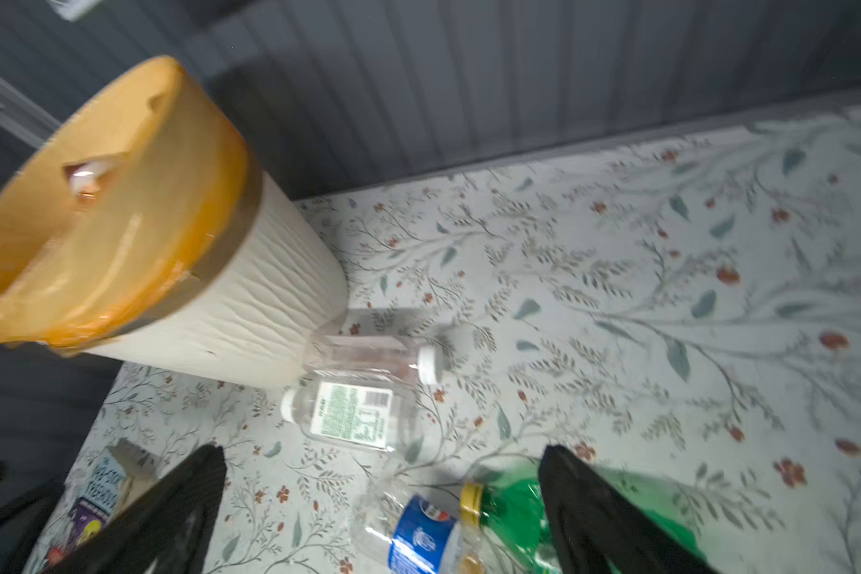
Q1. Forward gap along the gripper's axis between gripper tips and the bin near column 173, row 268? (Unit: cm)
A1. about 15.5 centimetres

Q2. Forward gap along the gripper's axis between gripper tips and the green bottle near column 501, row 504? (Unit: cm)
A2. about 10.4 centimetres

Q3. Forward gap along the gripper's axis between gripper tips and the white-capped bottle near column 407, row 534? (Unit: cm)
A3. about 8.4 centimetres

